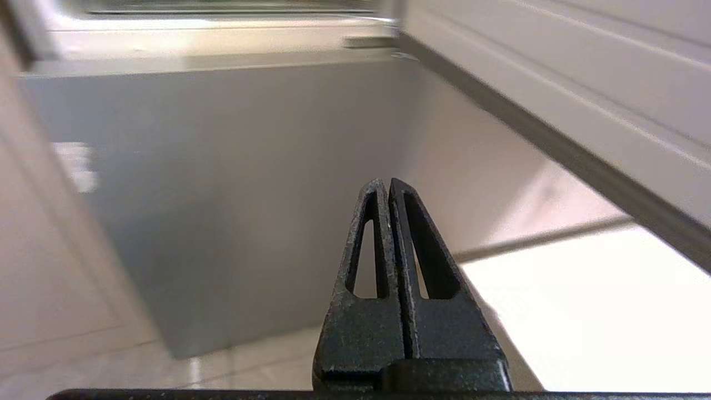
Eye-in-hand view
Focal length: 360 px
Operator: Is pixel (x=123, y=26) out past 1000 mm from the camera? Return a boolean.
Robot: False
Operator: More than 2100 mm between the camera and pixel (x=191, y=383)? Return a boolean.
Robot: False
Operator: I'm wondering how far pixel (x=123, y=26) is from pixel (x=191, y=383).
Robot: It's about 865 mm.
